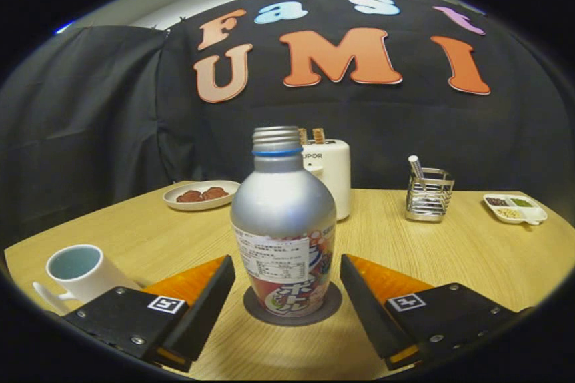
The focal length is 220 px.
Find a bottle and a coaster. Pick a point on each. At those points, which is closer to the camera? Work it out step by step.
Bottle: at (283, 217), depth ~ 12.9 cm
Coaster: at (256, 308), depth ~ 19.4 cm
Comparison: 12.9 < 19.4
Answer: bottle
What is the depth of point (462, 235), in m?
0.275
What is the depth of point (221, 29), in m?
0.687
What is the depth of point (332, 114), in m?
0.674
